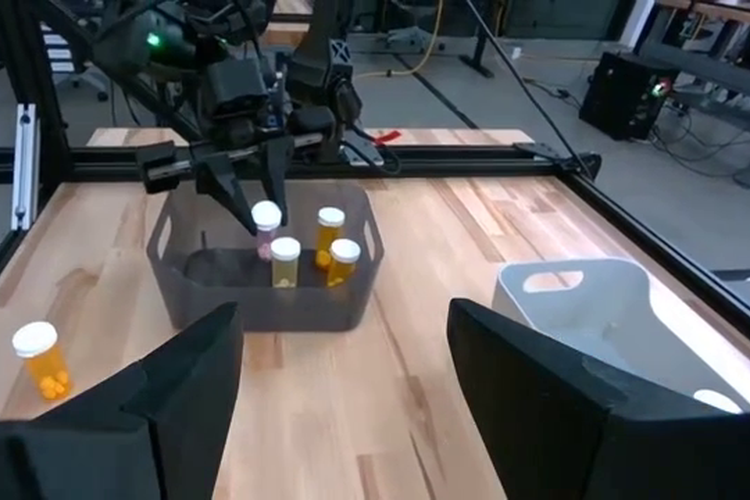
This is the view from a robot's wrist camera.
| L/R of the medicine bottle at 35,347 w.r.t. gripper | left |
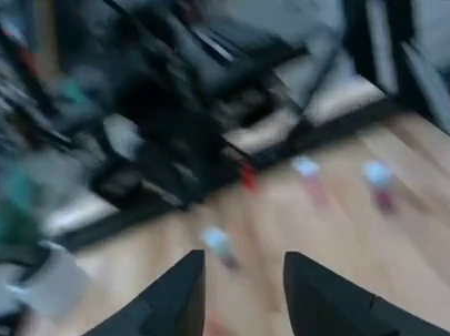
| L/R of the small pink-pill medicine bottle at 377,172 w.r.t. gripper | right |
